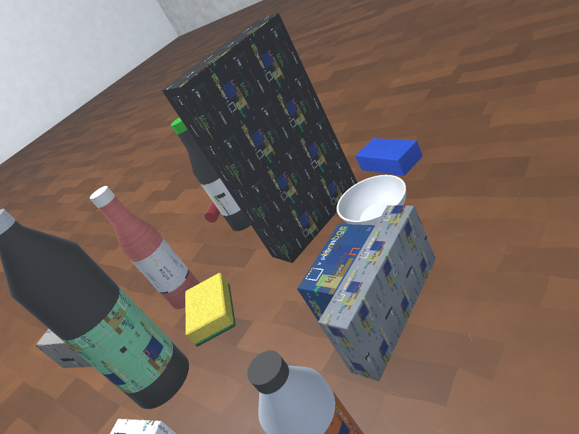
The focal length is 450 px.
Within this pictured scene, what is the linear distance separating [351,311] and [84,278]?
302mm

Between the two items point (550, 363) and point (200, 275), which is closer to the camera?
point (550, 363)

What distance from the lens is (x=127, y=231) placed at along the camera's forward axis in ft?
2.198

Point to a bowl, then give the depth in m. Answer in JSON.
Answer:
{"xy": [370, 199], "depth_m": 0.723}

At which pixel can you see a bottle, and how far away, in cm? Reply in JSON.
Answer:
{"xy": [297, 399], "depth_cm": 34.6}

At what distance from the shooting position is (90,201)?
143.2cm

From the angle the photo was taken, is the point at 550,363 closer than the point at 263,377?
No

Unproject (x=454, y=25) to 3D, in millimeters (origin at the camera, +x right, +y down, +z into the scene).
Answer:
(428, -497, 1164)

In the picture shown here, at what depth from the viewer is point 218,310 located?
64.7 centimetres

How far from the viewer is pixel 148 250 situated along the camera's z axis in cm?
68.4

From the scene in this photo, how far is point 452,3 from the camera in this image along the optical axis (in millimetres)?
1299

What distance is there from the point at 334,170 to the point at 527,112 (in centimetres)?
32.6

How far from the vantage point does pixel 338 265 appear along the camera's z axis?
21.17 inches

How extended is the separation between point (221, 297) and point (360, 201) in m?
0.267

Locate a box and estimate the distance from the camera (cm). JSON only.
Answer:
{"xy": [389, 156], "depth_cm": 75.0}

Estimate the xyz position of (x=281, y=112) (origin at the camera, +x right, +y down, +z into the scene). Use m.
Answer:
(-0.011, -0.152, 0.652)

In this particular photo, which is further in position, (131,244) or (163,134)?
(163,134)

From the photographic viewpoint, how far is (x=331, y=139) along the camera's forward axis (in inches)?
28.57

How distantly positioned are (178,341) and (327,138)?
1.291 ft

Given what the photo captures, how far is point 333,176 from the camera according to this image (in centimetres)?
74.0
